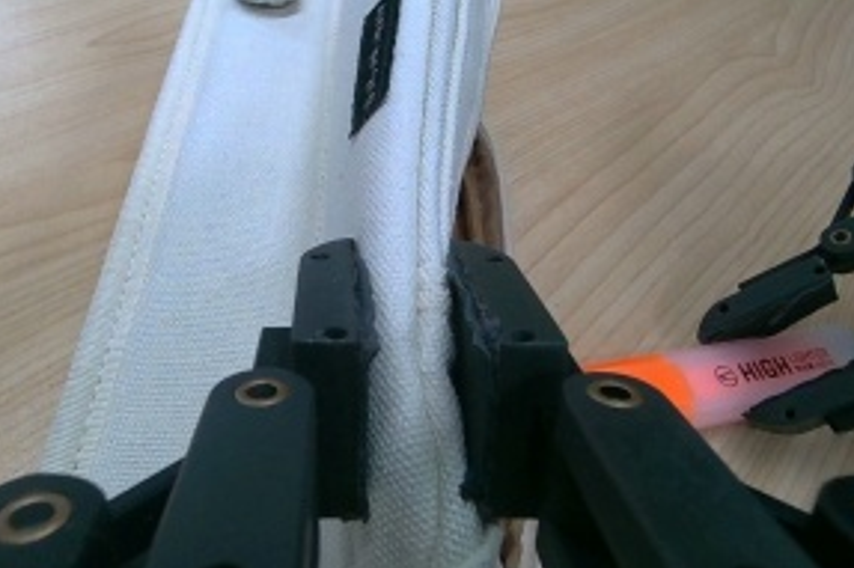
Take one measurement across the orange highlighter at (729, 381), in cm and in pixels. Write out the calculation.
Real span ~ 2.5 cm
Opposite edges: (723, 342), (736, 421)
Span in pixels = sqrt((736 - 723)**2 + (421 - 342)**2) = 80 px
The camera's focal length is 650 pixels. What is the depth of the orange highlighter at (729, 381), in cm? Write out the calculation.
Distance from the camera = focal length * real span / span in pixels = 650 * 2.5 / 80 = 20.3 cm
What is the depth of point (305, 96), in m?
0.220
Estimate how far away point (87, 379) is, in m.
0.164
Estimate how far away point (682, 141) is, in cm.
27.7
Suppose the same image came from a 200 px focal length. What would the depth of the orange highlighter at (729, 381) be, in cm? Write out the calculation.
Distance from the camera = focal length * real span / span in pixels = 200 * 2.5 / 80 = 6.2 cm
